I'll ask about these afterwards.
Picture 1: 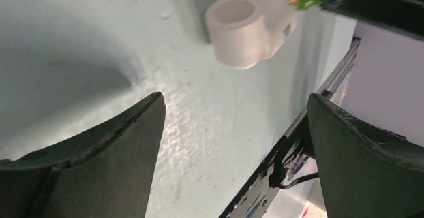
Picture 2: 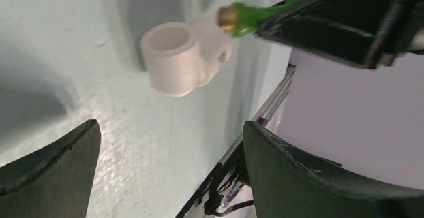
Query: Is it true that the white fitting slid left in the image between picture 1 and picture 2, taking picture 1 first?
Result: yes
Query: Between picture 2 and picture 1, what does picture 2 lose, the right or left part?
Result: left
